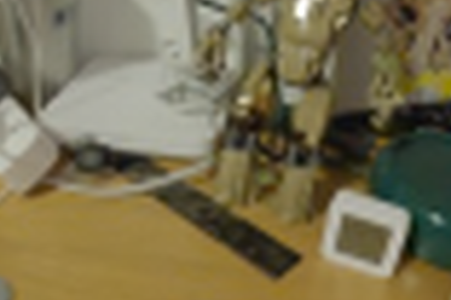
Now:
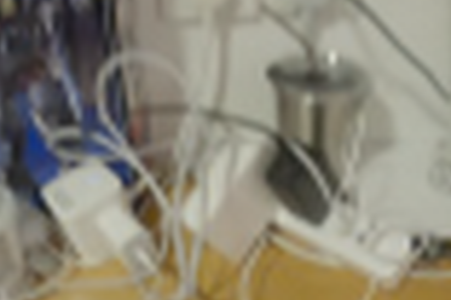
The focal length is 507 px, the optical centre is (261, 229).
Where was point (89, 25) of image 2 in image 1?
out of view
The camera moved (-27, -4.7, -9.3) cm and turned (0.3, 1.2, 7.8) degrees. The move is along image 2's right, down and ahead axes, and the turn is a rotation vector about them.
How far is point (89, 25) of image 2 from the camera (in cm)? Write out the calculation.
Match in image 1: out of view, so can't triangulate
Estimated depth ≈ 36.6 cm
